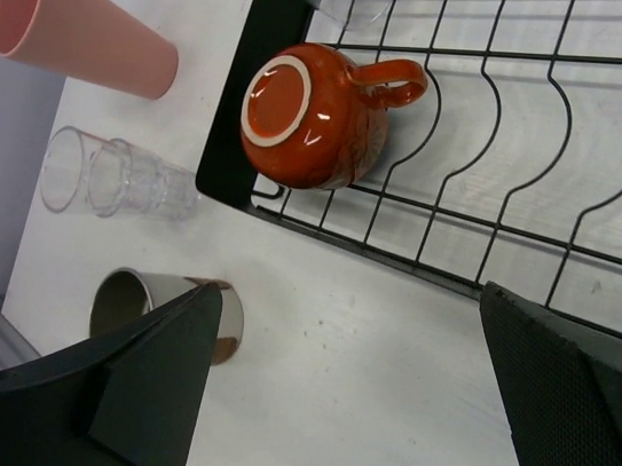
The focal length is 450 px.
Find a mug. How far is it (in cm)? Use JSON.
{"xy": [313, 111], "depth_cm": 22.9}
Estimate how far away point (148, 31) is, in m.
0.416
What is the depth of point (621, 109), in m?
0.221
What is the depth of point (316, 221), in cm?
32.2
